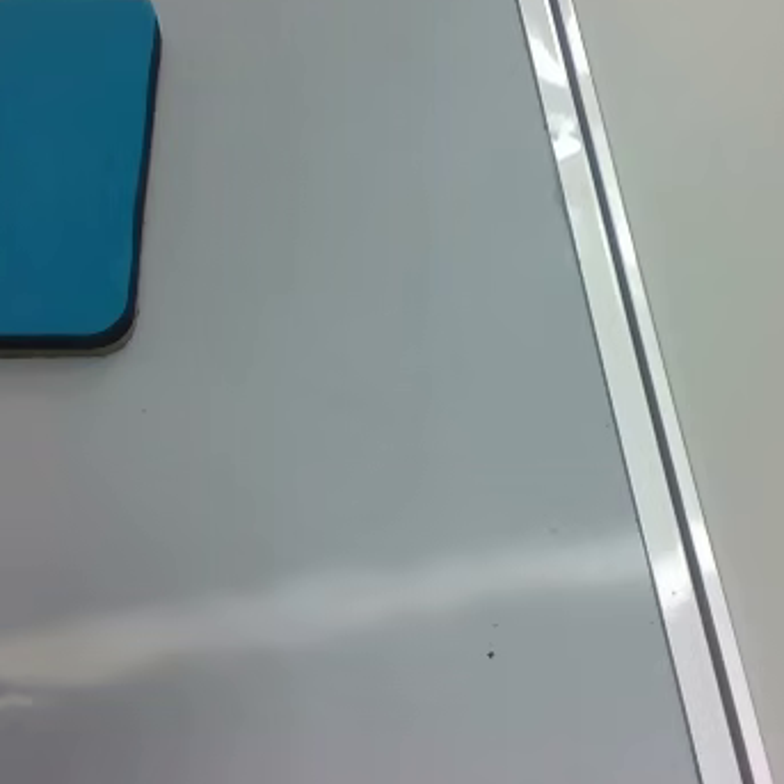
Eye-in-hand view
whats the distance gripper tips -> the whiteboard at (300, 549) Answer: 251 millimeters.
